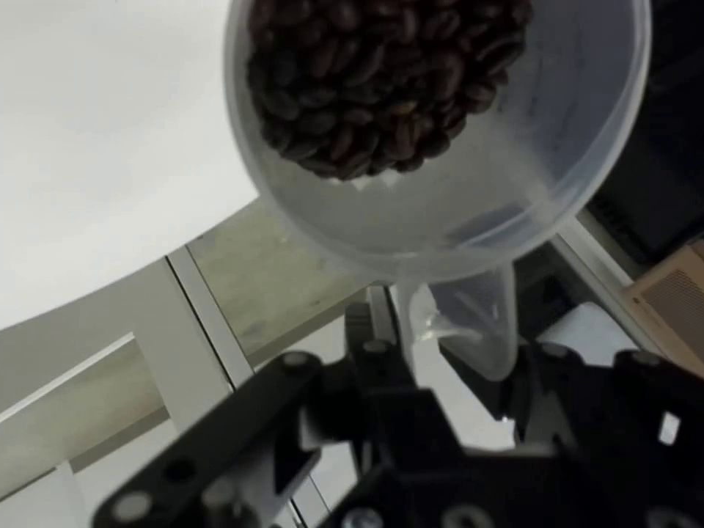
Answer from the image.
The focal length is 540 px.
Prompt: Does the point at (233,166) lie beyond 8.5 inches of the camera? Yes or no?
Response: yes

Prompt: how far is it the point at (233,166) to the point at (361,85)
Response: It comes to 34.0 centimeters.

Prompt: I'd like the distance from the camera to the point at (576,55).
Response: 12.0 centimeters from the camera.

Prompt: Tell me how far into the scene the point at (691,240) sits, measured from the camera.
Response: About 140.2 centimeters.

